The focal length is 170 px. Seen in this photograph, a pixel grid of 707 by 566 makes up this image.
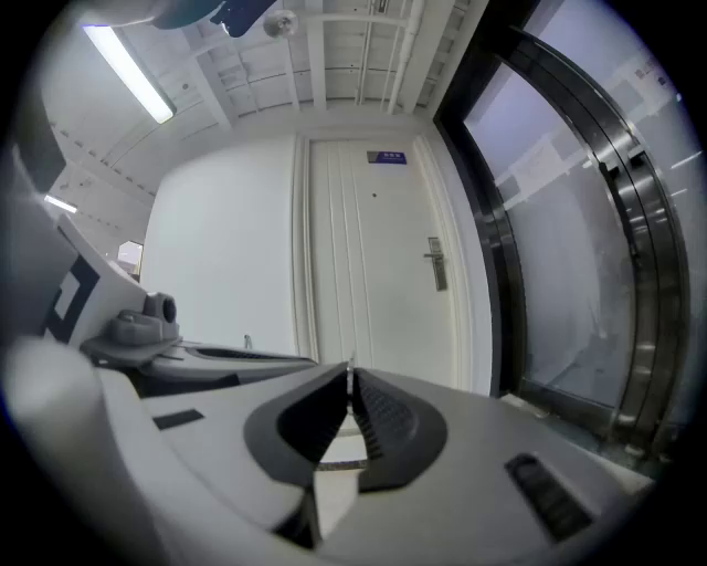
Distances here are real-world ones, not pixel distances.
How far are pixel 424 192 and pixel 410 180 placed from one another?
0.406ft

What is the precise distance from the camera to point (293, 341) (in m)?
0.768

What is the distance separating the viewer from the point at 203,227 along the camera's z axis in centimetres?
81.3

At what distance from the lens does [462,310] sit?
33.21 inches

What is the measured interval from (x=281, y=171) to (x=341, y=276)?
77.3cm

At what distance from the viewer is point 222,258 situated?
2.619 feet

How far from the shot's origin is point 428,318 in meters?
0.861

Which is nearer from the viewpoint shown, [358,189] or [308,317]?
[308,317]

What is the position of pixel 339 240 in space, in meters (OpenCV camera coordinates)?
(-0.074, -0.217, 0.878)

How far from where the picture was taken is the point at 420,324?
2.802 feet

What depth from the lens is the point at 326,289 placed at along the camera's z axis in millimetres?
838

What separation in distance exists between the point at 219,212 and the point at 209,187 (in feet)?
0.921

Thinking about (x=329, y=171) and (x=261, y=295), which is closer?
(x=261, y=295)

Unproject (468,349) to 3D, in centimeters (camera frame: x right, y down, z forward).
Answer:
(66.8, 40.0, 81.4)

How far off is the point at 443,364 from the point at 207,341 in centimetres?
135.1

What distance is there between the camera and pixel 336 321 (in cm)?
82.0

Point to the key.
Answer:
(349,371)
